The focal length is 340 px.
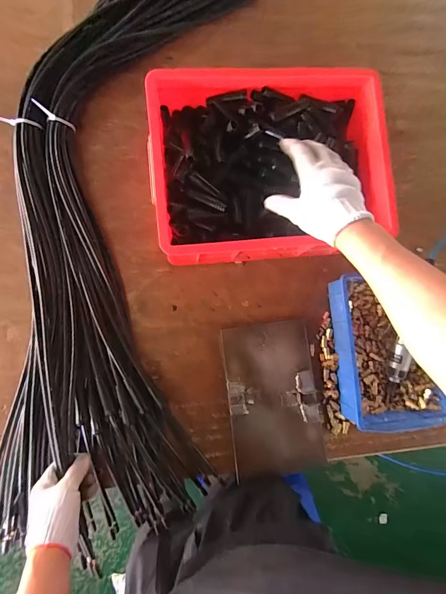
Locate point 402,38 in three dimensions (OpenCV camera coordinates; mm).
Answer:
(434, -626, 810)

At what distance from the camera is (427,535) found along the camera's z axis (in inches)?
55.95

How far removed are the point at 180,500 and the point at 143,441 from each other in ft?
0.454

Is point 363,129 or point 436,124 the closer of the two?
point 363,129

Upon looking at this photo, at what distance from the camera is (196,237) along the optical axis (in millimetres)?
554

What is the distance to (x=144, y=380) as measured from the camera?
2.019 ft

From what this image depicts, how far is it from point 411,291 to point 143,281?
1.523ft

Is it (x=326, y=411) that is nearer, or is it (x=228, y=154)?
(x=228, y=154)

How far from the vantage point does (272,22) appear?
75.0 centimetres

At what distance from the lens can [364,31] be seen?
0.802 m

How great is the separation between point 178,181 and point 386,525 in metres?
1.714

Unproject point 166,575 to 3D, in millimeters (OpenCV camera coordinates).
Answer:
(-90, 439, 527)

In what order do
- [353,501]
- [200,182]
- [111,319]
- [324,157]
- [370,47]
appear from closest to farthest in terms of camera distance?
[324,157] < [200,182] < [111,319] < [370,47] < [353,501]

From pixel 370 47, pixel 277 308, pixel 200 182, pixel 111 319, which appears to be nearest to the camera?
pixel 200 182

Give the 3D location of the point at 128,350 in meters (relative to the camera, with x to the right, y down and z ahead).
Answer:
(-0.175, 0.100, 0.619)

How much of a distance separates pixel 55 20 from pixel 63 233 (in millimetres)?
470

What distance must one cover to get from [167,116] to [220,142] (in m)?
0.120

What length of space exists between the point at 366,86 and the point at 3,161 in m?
0.695

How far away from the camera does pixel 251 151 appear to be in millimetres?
599

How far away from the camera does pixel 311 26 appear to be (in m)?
0.772

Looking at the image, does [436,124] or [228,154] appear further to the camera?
[436,124]

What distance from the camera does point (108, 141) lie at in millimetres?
673

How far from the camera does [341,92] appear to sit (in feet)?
2.098
